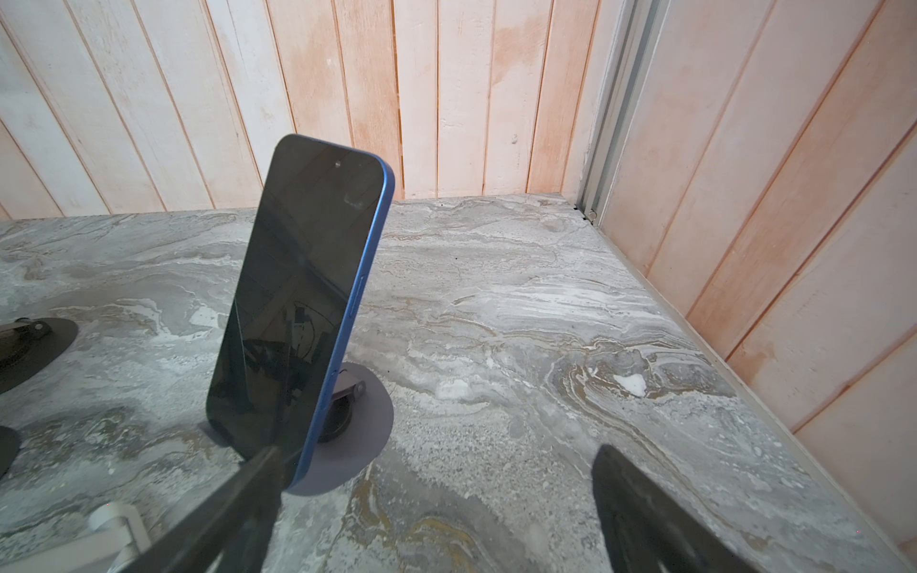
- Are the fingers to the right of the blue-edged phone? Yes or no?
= Yes
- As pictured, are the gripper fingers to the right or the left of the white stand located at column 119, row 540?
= right
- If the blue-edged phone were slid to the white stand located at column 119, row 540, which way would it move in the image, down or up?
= down
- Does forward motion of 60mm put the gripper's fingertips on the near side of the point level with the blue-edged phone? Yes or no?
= Yes
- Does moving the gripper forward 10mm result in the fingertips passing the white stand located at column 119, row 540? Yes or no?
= No
